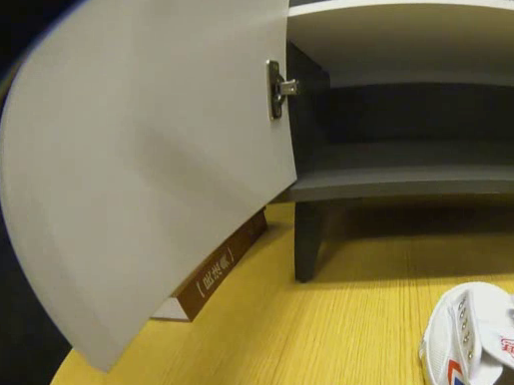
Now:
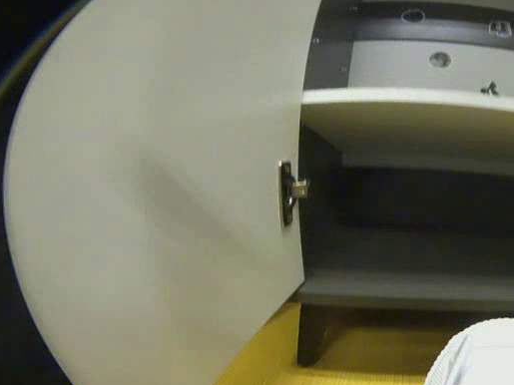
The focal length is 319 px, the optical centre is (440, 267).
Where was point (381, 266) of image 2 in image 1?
[377, 165]
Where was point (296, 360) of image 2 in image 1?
[294, 276]
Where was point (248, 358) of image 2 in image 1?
[244, 284]
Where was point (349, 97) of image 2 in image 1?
[336, 5]
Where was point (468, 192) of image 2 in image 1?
[461, 103]
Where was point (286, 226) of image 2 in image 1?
[276, 121]
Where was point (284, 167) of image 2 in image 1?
[272, 65]
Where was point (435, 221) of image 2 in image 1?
[429, 134]
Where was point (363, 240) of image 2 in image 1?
[356, 152]
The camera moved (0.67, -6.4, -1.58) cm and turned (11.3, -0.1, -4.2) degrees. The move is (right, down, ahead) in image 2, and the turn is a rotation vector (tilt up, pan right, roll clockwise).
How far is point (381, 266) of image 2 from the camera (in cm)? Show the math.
Match in image 1: (377, 165)
Lens distortion: too large to triangulate
Depth by eye ≈ 36.6 cm
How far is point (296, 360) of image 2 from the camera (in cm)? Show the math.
Match in image 1: (294, 276)
Lens distortion: too large to triangulate
Depth by eye ≈ 37.3 cm
